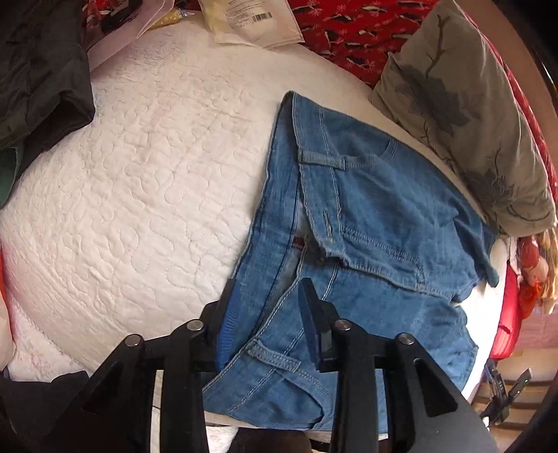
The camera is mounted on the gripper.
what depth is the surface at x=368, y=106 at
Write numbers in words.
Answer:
twenty-nine centimetres
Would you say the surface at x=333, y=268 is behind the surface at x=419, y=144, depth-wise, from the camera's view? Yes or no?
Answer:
no
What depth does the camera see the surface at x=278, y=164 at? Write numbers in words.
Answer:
twenty-one centimetres
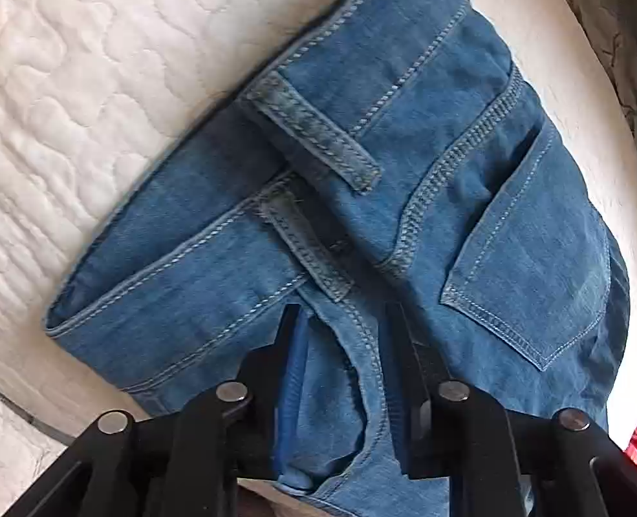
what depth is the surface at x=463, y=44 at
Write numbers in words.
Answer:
fourteen centimetres
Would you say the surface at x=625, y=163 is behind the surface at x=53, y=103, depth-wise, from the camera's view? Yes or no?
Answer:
yes
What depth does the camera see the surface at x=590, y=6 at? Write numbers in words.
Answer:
twenty-eight centimetres
